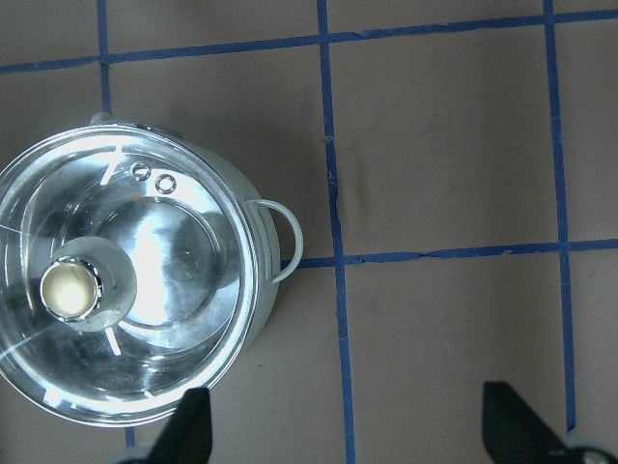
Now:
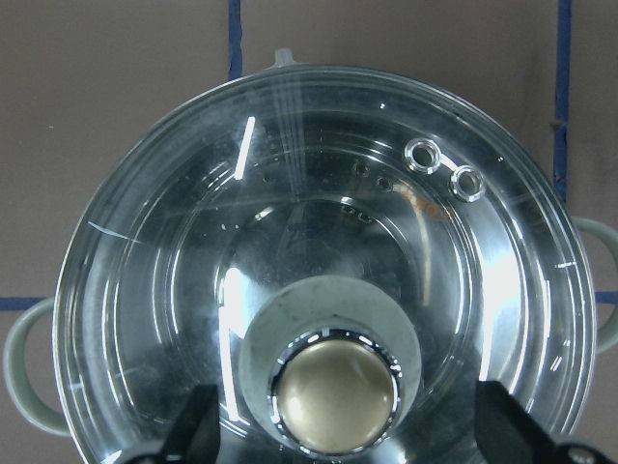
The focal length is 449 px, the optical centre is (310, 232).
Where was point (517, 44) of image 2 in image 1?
[294, 87]
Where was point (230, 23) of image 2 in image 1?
[103, 91]
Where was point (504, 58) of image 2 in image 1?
[286, 97]
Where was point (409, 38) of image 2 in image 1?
[220, 89]
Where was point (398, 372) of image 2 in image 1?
[98, 277]
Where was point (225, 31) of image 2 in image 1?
[100, 96]
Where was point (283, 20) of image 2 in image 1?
[137, 86]
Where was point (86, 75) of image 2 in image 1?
[15, 132]
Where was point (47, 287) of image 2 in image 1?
out of view
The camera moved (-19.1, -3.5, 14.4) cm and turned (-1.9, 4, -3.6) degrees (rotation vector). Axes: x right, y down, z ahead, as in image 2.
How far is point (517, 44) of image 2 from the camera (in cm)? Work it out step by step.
Match in image 1: (294, 87)
Lens distortion: small
Corrected for the turn = (294, 87) rotated by (1.9, -4, 3.6) degrees = (272, 68)
Parallax in x = 272 - 517 = -245 px
Pixels from centre = 272 - 310 = -38 px
Depth = (focal length × move right - pixels from centre × move ahead) / parallax = (449 × (-19.1) - (-38) × 14.4) / (-245) = (-8575.9 - (-547.2)) / (-245) = -8028.7 / (-245) = 32.8 cm
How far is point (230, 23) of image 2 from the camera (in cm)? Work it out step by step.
Match in image 1: (103, 91)
Lens distortion: small
Corrected for the turn = (103, 91) rotated by (1.9, -4, 3.6) degrees = (71, 55)
Parallax in x = 71 - 230 = -159 px
Pixels from centre = 71 - 310 = -239 px
Depth = (focal length × move right - pixels from centre × move ahead) / parallax = (449 × (-19.1) - (-239) × 14.4) / (-159) = (-8575.9 - (-3441.6)) / (-159) = -5134.3 / (-159) = 32.3 cm
